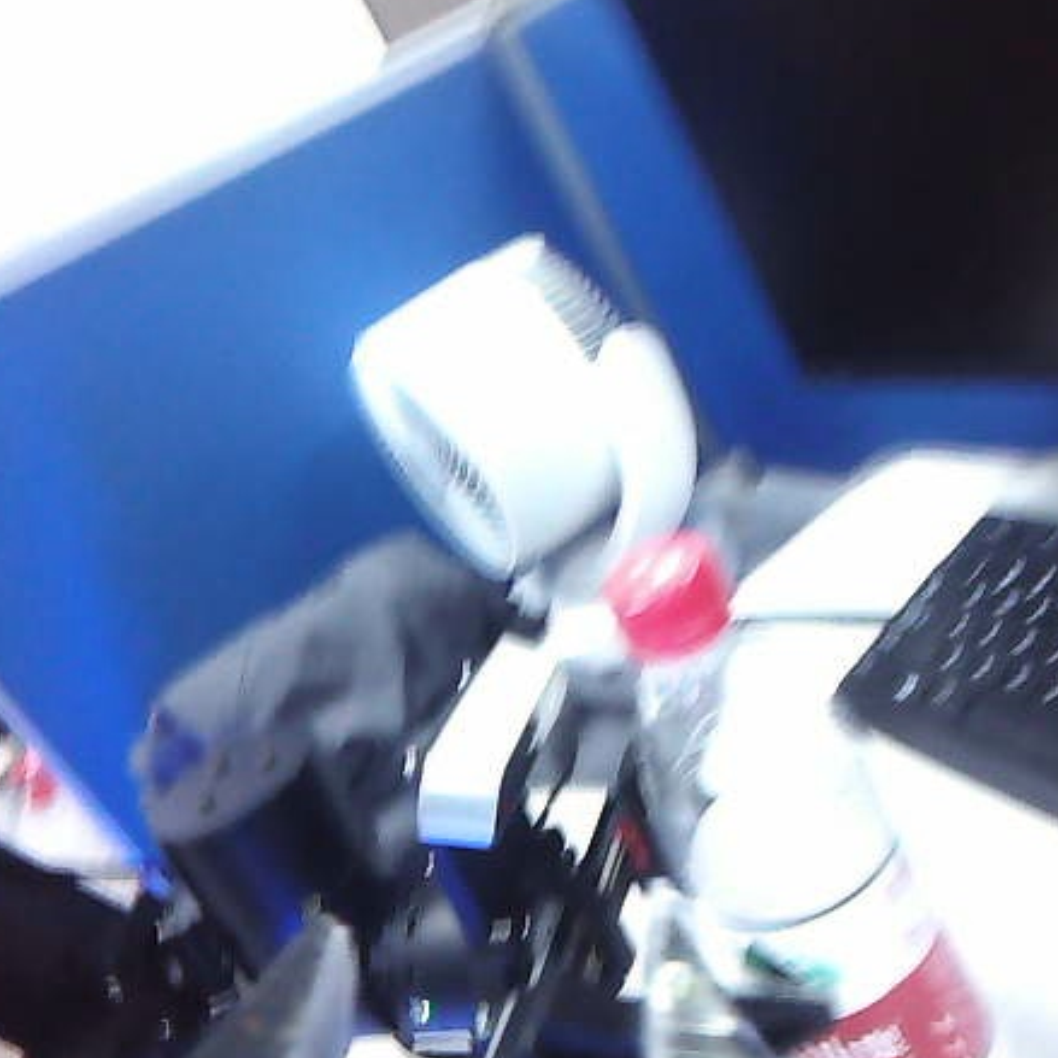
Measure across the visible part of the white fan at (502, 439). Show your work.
Physical span ≈ 19.8 cm
Edges: (415, 496), (658, 339)
Span in the image = √((658 − 415)² + (496 − 339)²) = 289 px
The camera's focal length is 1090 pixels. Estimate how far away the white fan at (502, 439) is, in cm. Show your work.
Distance from the camera = focal length × physical span / span in the image = 1090 × 19.8 / 289 = 74.7 cm
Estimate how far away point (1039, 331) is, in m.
0.45
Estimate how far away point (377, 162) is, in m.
0.75
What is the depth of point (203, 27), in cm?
118.1
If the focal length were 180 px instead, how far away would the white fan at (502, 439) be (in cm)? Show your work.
Distance from the camera = focal length × physical span / span in the image = 180 × 19.8 / 289 = 12.3 cm
